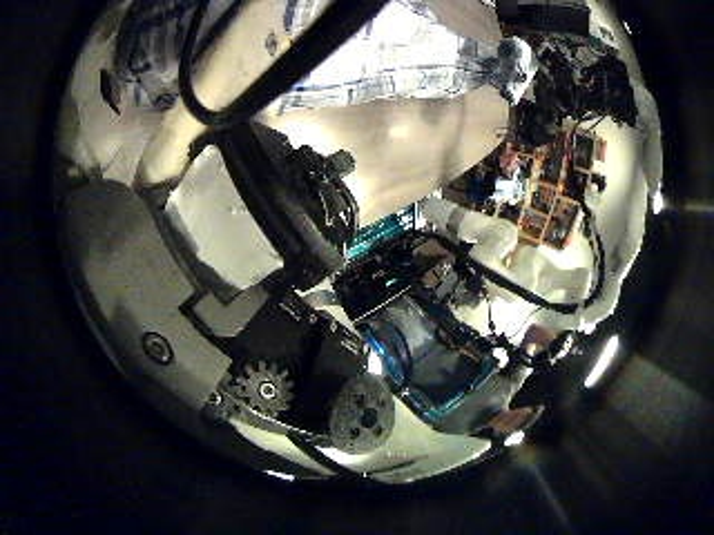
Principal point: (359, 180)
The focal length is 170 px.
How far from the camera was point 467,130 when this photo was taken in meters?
0.461

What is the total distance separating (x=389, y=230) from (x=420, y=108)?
375 millimetres

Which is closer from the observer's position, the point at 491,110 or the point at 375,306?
the point at 375,306

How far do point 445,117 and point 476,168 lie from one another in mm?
2082

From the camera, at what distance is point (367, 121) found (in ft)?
0.972

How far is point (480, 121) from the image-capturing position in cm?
49.4

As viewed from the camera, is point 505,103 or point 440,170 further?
point 505,103

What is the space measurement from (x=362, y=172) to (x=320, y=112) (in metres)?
0.134

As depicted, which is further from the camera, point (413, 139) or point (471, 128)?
point (471, 128)

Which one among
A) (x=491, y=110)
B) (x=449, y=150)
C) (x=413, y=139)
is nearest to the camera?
(x=413, y=139)

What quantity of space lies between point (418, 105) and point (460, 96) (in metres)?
0.191

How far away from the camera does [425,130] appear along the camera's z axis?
0.370 metres

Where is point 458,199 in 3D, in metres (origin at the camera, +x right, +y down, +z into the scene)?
(1.283, 0.246, 1.994)

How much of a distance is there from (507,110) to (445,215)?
2.236 ft

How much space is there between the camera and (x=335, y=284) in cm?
47.6

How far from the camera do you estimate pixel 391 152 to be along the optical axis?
34.2cm

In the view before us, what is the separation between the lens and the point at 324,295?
29.5 centimetres

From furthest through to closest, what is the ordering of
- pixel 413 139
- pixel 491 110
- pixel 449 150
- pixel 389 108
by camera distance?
pixel 491 110
pixel 449 150
pixel 413 139
pixel 389 108

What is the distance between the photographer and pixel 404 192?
0.392 meters

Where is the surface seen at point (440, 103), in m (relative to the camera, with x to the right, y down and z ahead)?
(0.203, -0.193, 0.375)

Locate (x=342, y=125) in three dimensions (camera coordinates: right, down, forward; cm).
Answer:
(-2.9, -9.2, 27.7)

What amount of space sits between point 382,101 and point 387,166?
12.9cm

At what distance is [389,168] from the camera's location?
0.349 meters
